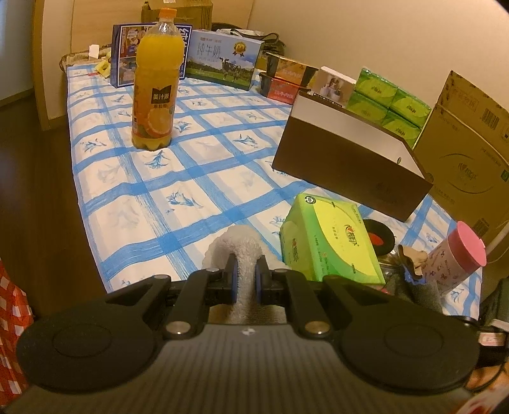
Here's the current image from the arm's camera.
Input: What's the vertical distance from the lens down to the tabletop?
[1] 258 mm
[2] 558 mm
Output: 1
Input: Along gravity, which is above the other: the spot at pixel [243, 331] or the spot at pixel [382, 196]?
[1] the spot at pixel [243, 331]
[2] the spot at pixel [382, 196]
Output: 1
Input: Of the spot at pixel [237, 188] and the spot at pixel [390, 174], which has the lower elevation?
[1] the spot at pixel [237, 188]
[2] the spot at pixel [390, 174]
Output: 1
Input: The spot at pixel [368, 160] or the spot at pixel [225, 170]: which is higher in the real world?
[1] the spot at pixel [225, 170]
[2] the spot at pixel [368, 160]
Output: 2
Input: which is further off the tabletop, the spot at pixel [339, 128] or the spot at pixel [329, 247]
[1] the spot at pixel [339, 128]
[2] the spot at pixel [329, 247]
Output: 2
